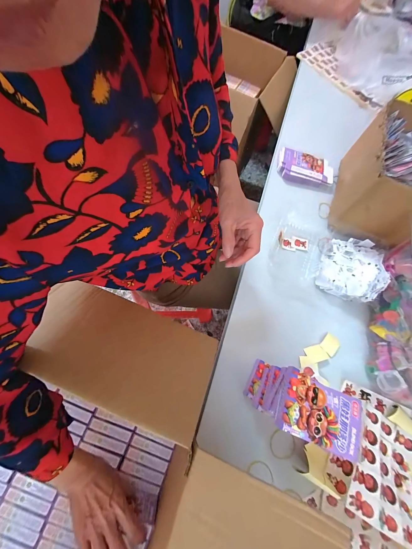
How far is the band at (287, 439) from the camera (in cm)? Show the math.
Endpoints: (278, 429), (279, 459)
Physical size ≈ 5.1 cm
Apparent size = √((279 − 278)² + (459 − 429)²) = 30 px
Focal length ≈ 210 px
Distance = focal length × physical size / apparent size = 210 × 5.1 / 30 = 35.7 cm
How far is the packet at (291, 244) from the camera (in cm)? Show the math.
Endpoints: (293, 213), (293, 283)
Physical size ≈ 16.3 cm
Apparent size = 283 − 213 = 70 px
Distance = focal length × physical size / apparent size = 210 × 16.3 / 70 = 48.9 cm
